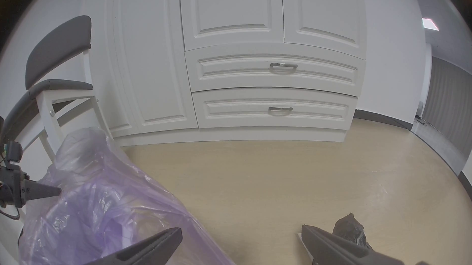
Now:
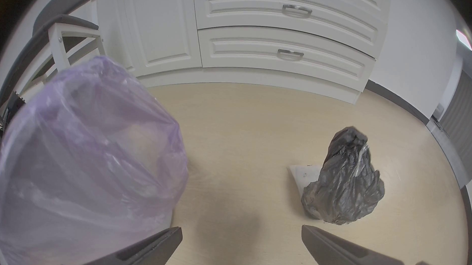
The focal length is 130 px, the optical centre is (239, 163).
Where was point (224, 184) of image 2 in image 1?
[243, 260]
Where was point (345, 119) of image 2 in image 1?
[338, 163]
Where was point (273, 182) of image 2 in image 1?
[285, 251]
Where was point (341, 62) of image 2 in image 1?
[327, 109]
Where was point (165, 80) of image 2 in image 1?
[162, 138]
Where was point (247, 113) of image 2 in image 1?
[249, 178]
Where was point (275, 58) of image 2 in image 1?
[267, 116]
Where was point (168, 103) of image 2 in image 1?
[169, 168]
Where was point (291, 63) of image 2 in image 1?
[282, 118]
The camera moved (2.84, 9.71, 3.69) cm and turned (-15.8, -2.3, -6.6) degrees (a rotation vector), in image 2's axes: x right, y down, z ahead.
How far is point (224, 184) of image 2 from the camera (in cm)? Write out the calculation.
In image 1: (243, 260)
Lens distortion: too large to triangulate
Estimated depth ≈ 25.9 cm
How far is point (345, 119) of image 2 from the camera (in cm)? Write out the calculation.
In image 1: (338, 163)
Lens distortion: too large to triangulate
Estimated depth ≈ 41.2 cm
